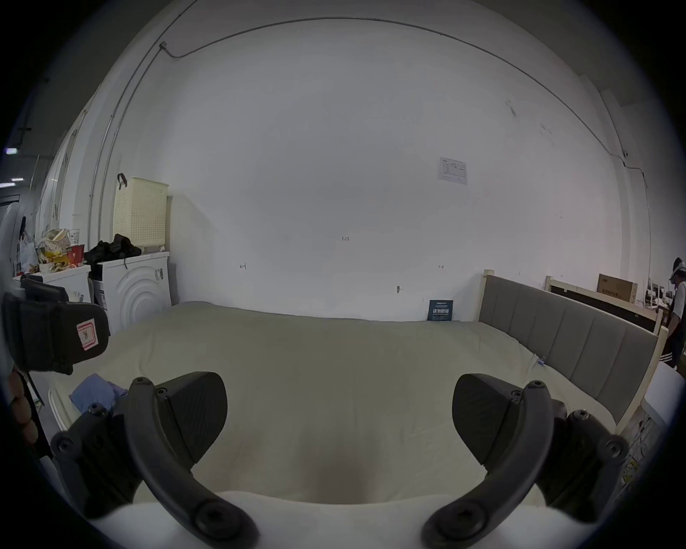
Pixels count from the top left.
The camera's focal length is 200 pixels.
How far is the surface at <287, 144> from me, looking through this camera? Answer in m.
1.07 m
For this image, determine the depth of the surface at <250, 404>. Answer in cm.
44 cm
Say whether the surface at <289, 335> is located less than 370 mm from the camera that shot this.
no
